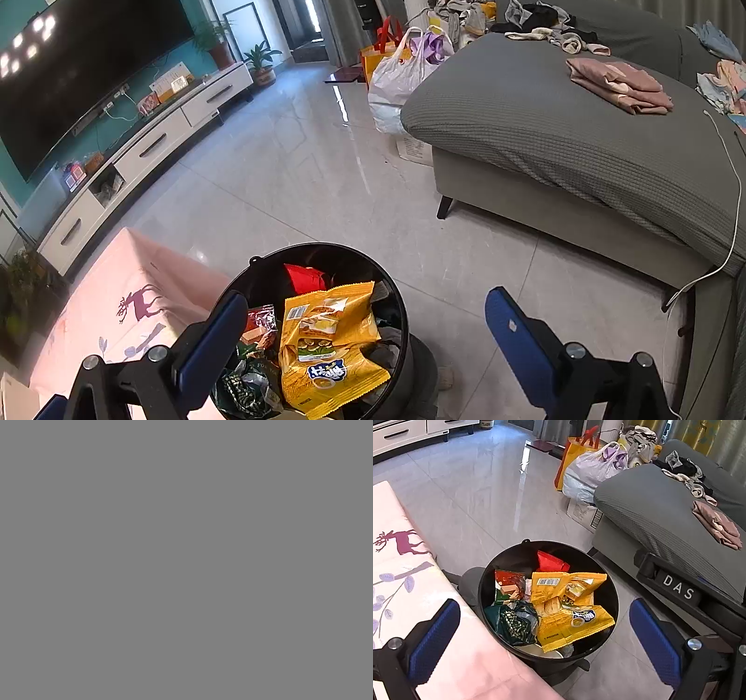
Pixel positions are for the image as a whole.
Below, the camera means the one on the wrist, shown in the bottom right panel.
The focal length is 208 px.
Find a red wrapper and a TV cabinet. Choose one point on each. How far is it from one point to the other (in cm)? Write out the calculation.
Red wrapper: pixel (550, 561), depth ≈ 38.6 cm
TV cabinet: pixel (382, 439), depth ≈ 120.8 cm
Gap in the image plane ≈ 167.3 cm
Depth gap = 120.8 - 38.6 = 82.2 cm
Straight-line distance = √(gap in the image plane² + depth gap²) = √(167.3² + 82.2²) = 186.4 cm
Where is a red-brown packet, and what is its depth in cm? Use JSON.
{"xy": [508, 586], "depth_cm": 34.2}
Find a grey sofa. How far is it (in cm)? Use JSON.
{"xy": [660, 507], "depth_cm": 63.4}
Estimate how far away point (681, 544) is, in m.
0.556
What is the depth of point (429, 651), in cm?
7.1
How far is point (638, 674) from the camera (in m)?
0.599
